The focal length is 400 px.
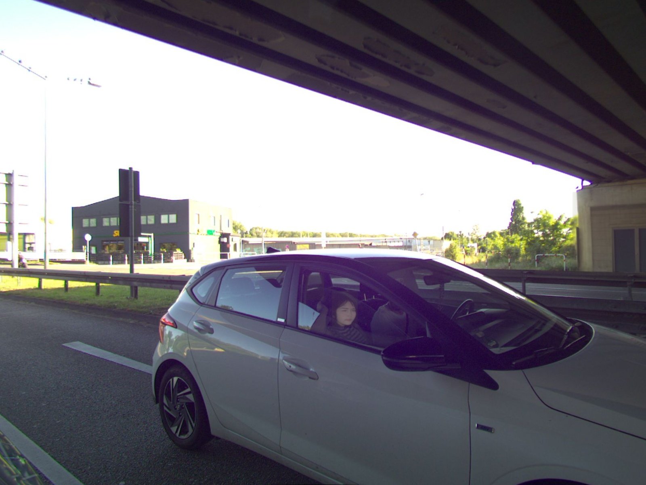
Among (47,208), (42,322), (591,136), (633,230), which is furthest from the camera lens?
(633,230)

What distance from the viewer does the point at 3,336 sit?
23.0ft

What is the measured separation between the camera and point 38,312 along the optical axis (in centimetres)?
977

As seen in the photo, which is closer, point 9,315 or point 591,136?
point 9,315

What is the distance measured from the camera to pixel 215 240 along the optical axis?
5283 centimetres

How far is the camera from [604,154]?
15973 mm

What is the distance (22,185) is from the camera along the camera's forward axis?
69.7 feet

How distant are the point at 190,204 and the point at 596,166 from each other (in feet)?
134

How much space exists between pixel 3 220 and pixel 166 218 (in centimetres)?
2815

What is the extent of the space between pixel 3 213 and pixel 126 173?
1460 centimetres

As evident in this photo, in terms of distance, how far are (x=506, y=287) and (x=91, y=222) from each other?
2285 inches

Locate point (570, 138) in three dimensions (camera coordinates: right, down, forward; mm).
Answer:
(8389, -3432, 13774)

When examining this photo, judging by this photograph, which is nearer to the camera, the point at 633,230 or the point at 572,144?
the point at 572,144

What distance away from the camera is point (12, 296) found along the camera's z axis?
1247 centimetres

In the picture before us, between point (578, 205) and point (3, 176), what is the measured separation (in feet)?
99.8

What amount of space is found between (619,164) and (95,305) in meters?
20.8

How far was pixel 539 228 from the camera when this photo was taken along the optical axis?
50633 millimetres

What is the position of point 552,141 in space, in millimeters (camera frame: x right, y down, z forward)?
(8711, -3734, 15427)

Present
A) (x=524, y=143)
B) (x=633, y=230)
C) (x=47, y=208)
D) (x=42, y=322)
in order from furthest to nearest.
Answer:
(x=633, y=230), (x=47, y=208), (x=524, y=143), (x=42, y=322)

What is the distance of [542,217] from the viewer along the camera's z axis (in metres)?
49.6

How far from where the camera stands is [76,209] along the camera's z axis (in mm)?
52255

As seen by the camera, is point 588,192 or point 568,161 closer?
point 568,161

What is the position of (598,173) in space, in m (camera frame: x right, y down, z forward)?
(13.30, -3.25, 19.69)
